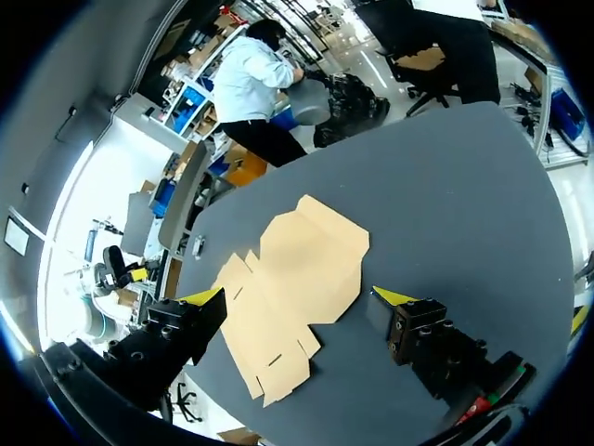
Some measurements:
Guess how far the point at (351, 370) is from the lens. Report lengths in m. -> approx. 0.216 m
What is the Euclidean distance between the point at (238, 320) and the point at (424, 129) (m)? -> approx. 0.571 m
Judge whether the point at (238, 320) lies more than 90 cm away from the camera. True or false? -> false
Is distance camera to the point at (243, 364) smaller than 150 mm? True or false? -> false
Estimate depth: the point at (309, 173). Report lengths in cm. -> approx. 44.8 cm
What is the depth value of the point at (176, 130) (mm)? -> approx. 2720 mm
